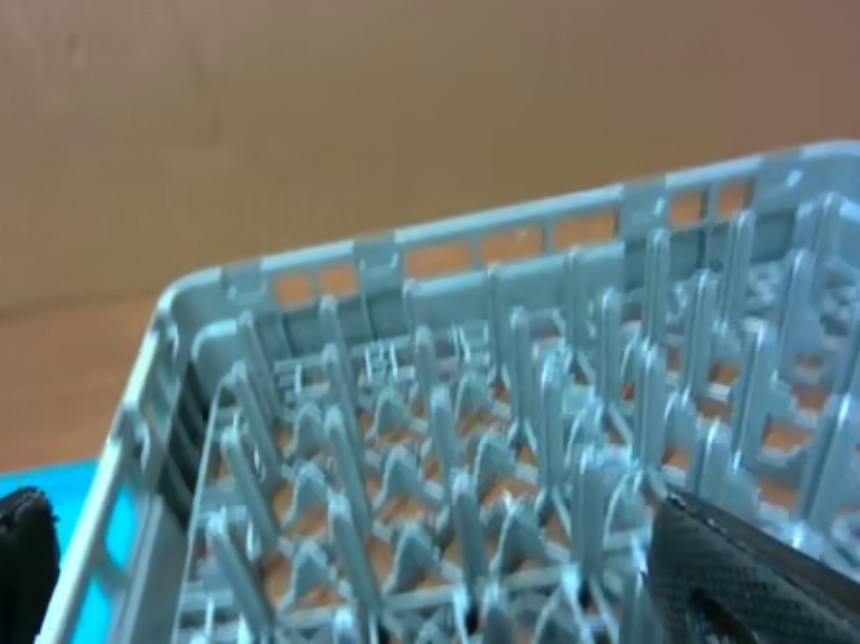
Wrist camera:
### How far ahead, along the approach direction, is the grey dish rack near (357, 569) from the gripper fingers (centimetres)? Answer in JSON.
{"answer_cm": 12.9}

